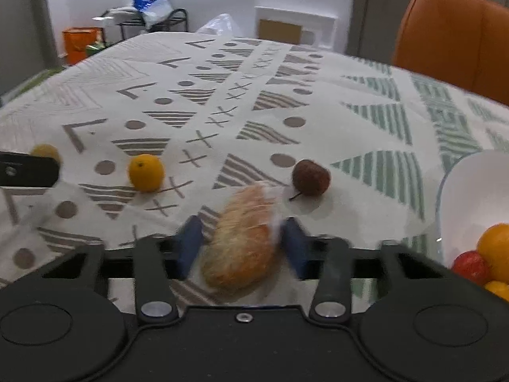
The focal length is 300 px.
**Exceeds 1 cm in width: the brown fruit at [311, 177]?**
Yes.

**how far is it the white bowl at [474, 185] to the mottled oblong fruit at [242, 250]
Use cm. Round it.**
Approx. 16 cm.

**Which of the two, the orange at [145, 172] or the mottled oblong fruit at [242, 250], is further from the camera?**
The orange.

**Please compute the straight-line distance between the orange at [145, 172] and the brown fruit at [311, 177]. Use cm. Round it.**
Approx. 11 cm.

